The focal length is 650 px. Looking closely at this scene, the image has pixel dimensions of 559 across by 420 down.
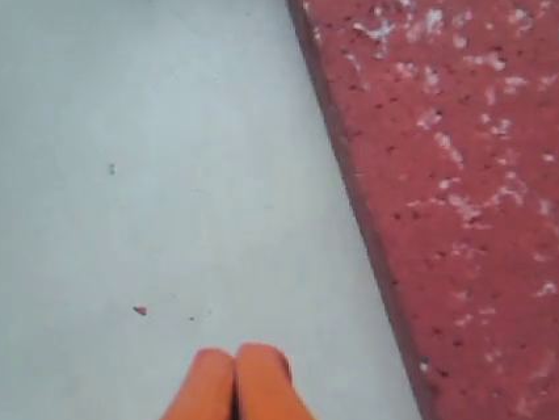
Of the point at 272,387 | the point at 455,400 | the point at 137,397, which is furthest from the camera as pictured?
the point at 137,397

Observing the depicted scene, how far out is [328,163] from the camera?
0.203m

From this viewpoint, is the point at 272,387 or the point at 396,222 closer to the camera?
the point at 272,387

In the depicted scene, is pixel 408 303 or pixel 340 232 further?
pixel 340 232

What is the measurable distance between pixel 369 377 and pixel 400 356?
0.036 feet

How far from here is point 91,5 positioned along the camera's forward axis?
0.226 meters

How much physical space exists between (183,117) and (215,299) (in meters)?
0.061

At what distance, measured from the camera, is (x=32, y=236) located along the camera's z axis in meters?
0.209

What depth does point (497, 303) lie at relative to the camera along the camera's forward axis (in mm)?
145

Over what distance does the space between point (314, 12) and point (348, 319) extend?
0.287 ft

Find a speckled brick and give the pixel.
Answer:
(505, 187)

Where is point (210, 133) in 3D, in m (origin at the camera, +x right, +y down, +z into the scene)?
(-0.022, -0.025, 0.210)

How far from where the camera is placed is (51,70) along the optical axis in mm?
222

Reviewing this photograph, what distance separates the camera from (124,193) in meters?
0.209

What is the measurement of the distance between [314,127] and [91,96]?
77mm

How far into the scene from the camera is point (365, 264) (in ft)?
0.642

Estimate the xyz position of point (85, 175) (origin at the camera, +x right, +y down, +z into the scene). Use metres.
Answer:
(-0.064, -0.012, 0.212)

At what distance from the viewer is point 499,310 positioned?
0.145 meters
